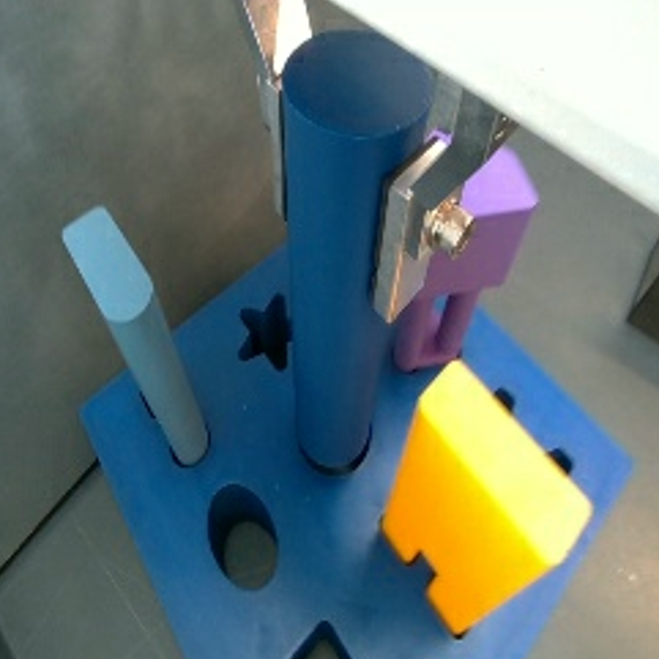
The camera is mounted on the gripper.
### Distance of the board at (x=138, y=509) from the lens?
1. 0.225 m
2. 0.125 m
1

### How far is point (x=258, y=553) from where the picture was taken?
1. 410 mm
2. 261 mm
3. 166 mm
2

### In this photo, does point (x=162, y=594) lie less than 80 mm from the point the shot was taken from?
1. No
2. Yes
1

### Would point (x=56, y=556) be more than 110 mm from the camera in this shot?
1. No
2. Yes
2

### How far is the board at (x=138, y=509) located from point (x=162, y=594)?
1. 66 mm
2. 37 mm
2

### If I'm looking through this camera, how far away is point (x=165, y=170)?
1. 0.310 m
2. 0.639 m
1

